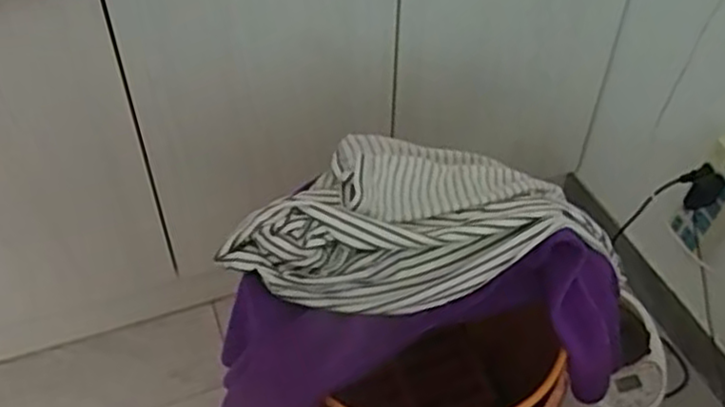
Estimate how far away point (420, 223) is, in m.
0.710
